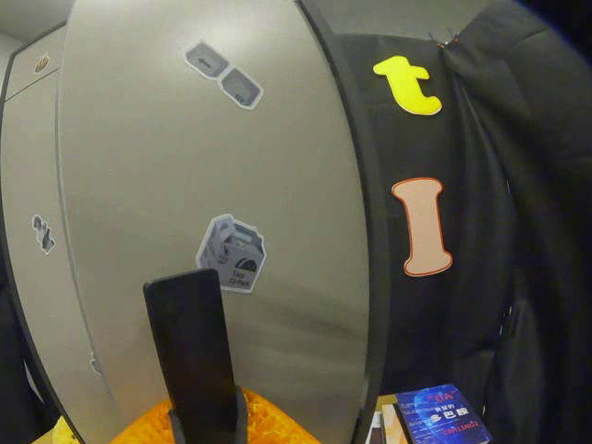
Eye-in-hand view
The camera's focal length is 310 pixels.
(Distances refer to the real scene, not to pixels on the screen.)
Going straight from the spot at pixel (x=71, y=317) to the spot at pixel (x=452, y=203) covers 98 centimeters.
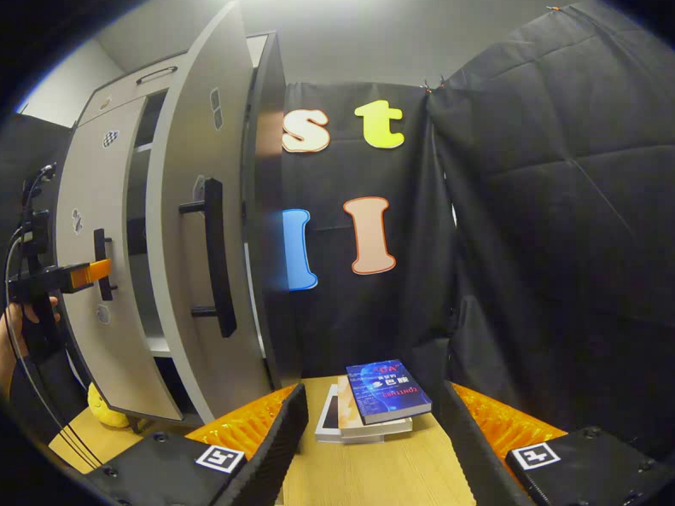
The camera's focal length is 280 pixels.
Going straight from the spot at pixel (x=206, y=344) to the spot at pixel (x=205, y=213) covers 13 centimeters.
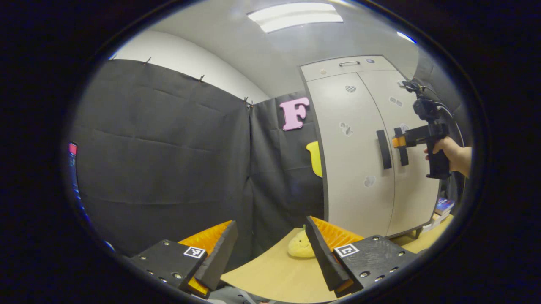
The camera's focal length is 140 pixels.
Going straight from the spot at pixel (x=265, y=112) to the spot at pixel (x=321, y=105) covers 87 centimeters.
